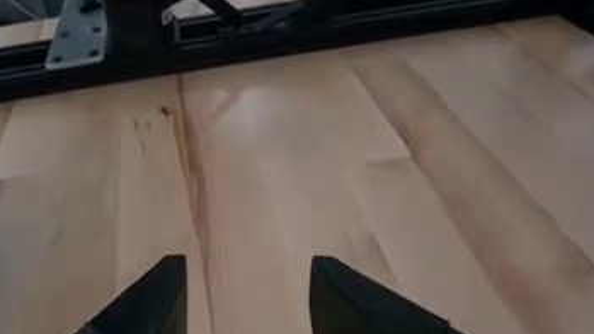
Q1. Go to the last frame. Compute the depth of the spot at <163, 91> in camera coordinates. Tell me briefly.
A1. Roughly 0.438m.

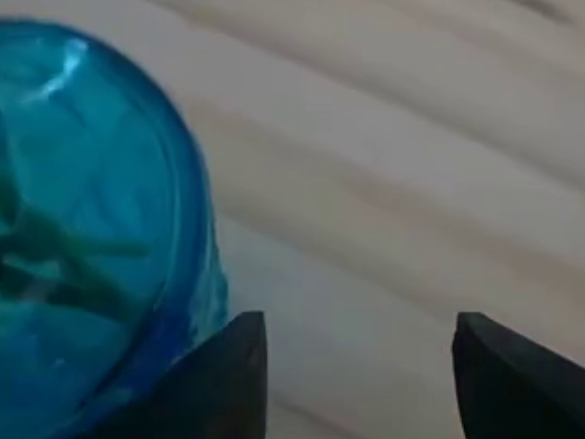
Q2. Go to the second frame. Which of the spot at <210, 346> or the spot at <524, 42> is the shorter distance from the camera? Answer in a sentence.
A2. The spot at <210, 346> is the nearer one.

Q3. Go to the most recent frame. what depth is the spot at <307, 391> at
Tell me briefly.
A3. Close to 0.148m.

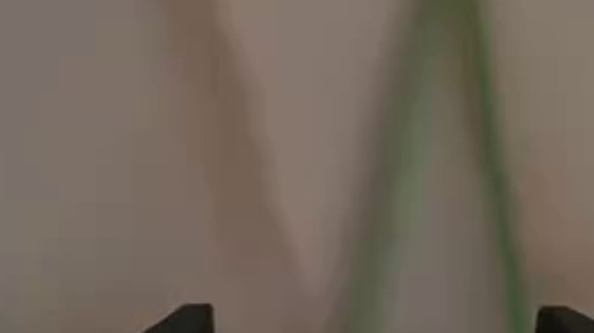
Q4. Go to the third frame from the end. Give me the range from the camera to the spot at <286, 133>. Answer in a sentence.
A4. The depth is 0.381m.

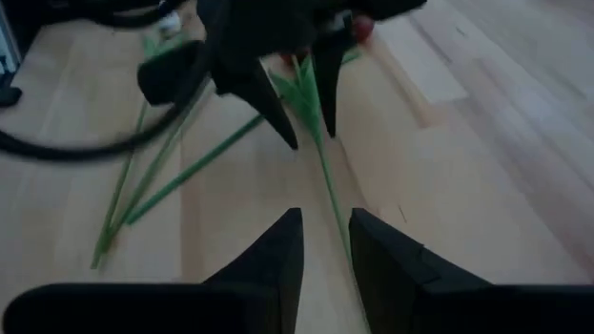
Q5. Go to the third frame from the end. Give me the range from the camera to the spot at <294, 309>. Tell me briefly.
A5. Around 0.155m.

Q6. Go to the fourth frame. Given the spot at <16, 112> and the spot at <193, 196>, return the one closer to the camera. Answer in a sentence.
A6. The spot at <193, 196> is closer to the camera.

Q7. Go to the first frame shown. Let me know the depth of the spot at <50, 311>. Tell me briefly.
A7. Around 0.259m.

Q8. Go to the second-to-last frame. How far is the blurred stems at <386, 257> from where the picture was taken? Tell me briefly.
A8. Looks like 0.150m.

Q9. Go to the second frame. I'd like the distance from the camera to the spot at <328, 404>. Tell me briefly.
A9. Around 0.146m.

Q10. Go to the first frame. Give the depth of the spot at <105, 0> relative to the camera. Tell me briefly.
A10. Approximately 0.429m.

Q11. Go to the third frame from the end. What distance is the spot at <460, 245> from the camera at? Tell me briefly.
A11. 0.158m from the camera.

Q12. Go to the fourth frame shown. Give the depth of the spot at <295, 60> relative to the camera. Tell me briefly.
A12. 0.313m or so.

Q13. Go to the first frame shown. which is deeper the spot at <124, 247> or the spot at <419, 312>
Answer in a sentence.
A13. The spot at <124, 247> is further away.

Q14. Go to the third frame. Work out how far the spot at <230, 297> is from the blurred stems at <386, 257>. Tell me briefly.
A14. Somewhere around 0.034m.

